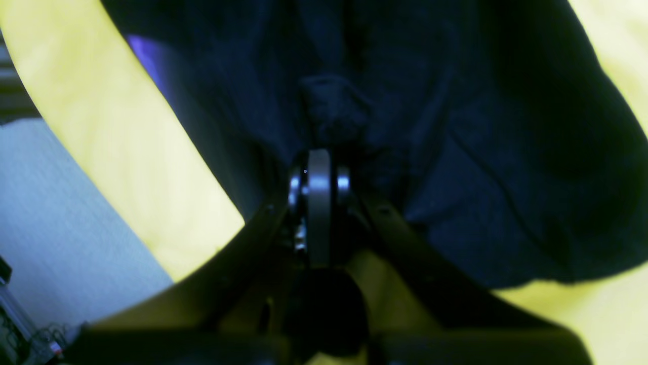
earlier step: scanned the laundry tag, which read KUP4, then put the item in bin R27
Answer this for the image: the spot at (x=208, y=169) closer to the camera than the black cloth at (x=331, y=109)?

nope

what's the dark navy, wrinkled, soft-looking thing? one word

cloth

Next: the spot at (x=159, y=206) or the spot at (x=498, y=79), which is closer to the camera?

the spot at (x=498, y=79)

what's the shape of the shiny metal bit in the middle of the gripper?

a narrow upright strip

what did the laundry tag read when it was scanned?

KUP4

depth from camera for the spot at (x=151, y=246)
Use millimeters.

203 millimeters

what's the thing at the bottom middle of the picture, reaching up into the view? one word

gripper

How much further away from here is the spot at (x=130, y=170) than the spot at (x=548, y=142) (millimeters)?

42 millimeters

